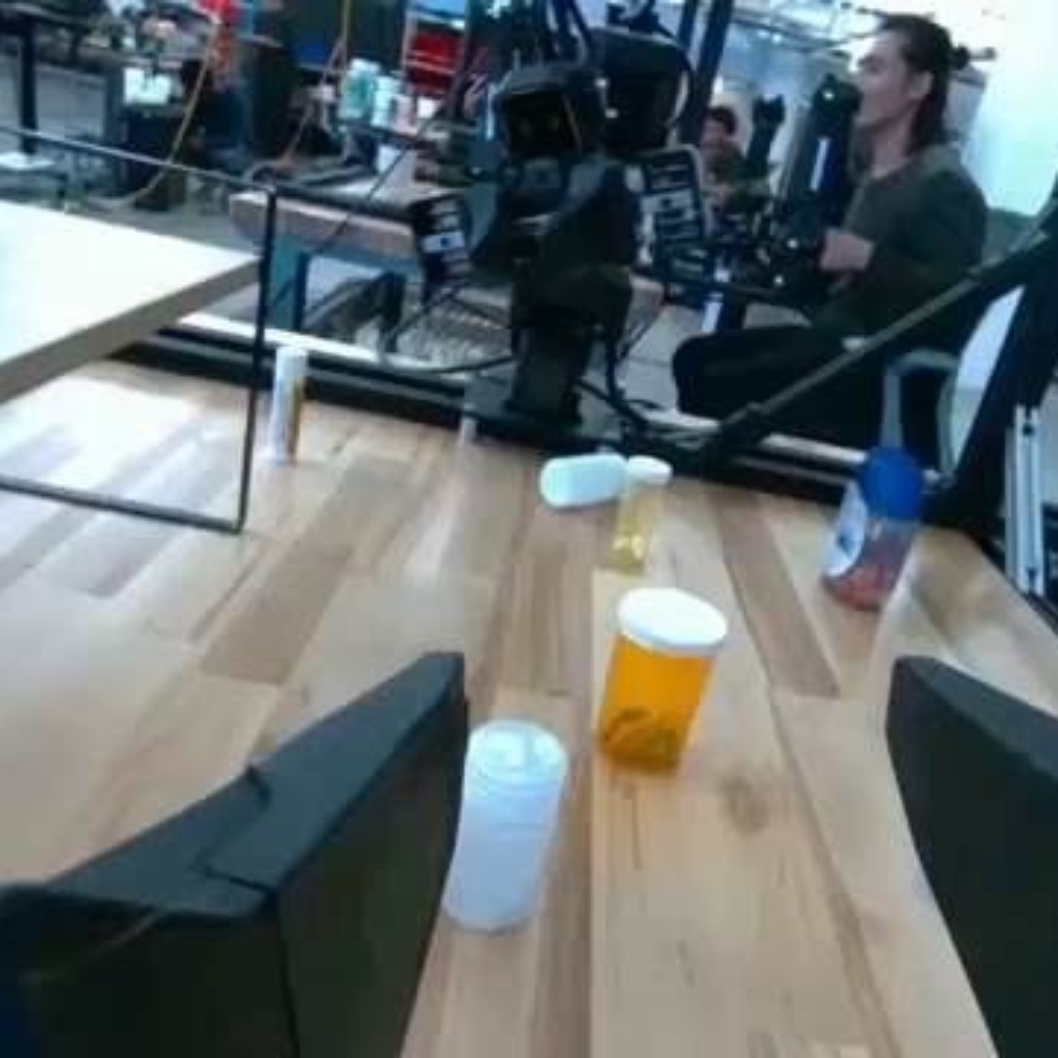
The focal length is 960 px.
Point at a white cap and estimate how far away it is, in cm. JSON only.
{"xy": [674, 621], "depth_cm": 38.6}
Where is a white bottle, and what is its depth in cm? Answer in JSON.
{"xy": [509, 774], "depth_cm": 28.9}
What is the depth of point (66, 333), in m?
0.295
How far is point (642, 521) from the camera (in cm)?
59.5
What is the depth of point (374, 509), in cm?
58.2
